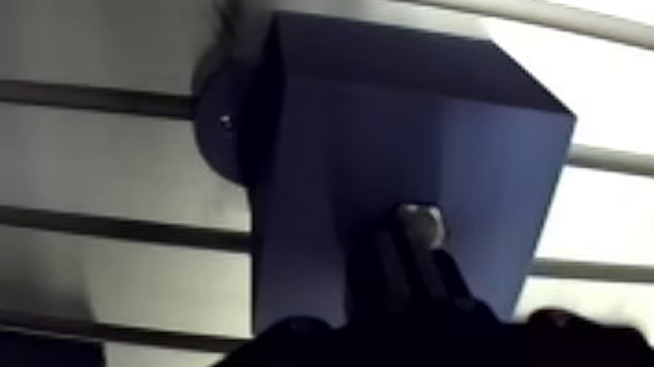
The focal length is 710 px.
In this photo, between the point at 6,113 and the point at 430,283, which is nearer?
the point at 430,283

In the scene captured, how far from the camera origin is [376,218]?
17.9 centimetres

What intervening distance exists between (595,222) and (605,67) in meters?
0.065

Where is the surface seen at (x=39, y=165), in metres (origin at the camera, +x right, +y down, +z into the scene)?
(-0.102, -0.007, 0.237)

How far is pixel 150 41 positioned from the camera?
0.222m

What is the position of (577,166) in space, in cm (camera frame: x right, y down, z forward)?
(9.6, -0.6, 26.0)

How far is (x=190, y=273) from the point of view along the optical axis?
0.264 meters

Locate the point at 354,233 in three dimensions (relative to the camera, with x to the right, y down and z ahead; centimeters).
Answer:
(0.7, 1.3, 18.0)

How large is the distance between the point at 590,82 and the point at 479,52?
0.191ft

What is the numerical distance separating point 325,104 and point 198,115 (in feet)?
0.246

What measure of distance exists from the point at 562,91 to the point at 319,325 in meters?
0.153

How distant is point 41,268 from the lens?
0.257 m

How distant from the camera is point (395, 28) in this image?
22.2 centimetres

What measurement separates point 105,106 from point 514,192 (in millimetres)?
139

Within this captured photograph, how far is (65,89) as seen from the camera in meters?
0.232

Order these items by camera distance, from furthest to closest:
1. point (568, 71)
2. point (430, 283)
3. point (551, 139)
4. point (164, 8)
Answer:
1. point (568, 71)
2. point (164, 8)
3. point (551, 139)
4. point (430, 283)

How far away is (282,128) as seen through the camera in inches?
6.49

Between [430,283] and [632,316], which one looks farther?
[632,316]

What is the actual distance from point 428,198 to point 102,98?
0.401 ft

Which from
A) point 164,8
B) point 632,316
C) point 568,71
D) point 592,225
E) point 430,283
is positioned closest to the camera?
point 430,283

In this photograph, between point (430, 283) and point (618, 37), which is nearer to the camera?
point (430, 283)

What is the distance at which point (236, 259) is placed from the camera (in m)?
0.262

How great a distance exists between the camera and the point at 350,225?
17.9 centimetres
